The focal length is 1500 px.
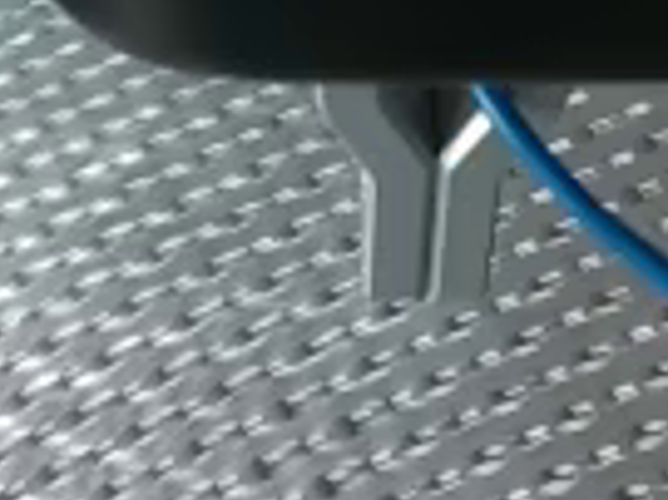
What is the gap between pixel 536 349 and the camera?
43.8 cm

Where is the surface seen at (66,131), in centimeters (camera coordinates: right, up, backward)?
(-9.1, 4.1, -51.2)

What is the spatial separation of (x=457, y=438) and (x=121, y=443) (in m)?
0.099

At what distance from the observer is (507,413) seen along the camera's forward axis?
0.428 metres

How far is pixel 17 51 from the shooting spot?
1.760 ft

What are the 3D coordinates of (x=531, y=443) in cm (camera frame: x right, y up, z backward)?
(5.5, -5.4, -42.4)

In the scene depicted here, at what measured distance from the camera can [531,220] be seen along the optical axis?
462 mm

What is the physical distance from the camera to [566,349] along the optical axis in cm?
43.6

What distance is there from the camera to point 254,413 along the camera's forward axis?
0.441 metres

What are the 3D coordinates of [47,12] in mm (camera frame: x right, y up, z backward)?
(-105, 87, -545)

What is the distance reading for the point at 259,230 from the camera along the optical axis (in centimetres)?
47.7

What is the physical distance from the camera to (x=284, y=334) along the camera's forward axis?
17.88 inches

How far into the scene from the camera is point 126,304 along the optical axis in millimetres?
469
